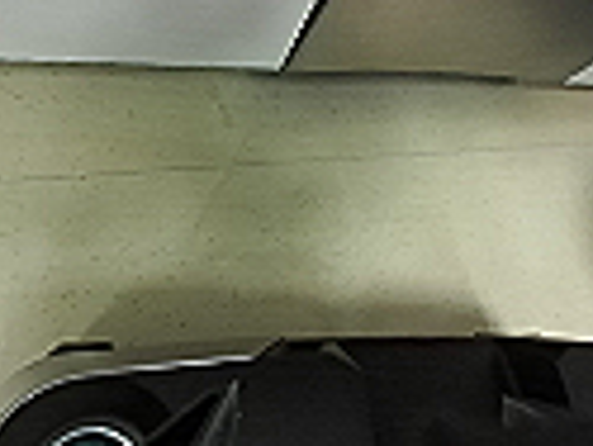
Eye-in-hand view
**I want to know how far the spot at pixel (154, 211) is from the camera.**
57.6cm

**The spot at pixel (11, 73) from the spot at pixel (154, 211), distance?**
25.4cm

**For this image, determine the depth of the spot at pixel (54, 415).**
22.7cm

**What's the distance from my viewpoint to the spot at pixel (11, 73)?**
56.2cm

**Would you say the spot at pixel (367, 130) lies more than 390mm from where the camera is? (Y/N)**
Y

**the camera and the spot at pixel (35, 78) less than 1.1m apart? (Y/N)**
Y

